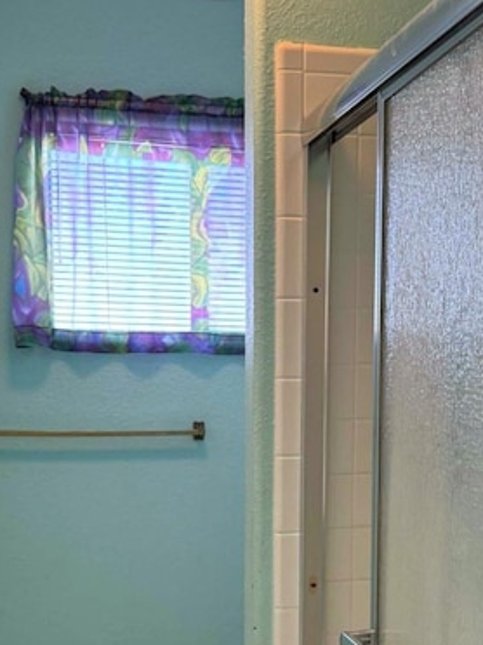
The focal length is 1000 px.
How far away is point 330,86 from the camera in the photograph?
2.00m

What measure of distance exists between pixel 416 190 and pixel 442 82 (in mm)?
154

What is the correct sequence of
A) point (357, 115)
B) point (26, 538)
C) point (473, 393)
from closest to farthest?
point (473, 393) → point (357, 115) → point (26, 538)

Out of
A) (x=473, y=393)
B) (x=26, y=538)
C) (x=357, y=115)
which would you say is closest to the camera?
(x=473, y=393)

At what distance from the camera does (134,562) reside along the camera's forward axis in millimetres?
2858

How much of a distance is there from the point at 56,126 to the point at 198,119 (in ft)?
1.30

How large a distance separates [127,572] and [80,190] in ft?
3.58

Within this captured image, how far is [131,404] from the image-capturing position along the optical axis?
288 centimetres

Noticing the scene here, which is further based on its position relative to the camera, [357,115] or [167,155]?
[167,155]

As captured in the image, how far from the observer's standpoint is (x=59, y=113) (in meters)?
2.86

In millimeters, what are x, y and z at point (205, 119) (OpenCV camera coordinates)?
(-98, -562, 2943)

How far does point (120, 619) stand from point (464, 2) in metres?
2.11

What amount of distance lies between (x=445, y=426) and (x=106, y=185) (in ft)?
5.76

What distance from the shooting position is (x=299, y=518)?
193 cm

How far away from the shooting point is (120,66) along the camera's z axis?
293 cm

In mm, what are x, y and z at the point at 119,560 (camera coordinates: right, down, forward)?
(-358, 691, 2851)

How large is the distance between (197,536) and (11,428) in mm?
617

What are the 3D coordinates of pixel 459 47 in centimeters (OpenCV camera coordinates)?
(28, -35, 135)

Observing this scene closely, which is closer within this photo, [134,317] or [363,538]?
[363,538]

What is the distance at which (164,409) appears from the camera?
9.52 feet

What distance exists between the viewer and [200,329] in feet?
9.56

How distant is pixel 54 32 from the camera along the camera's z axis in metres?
2.89

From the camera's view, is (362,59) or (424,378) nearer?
(424,378)
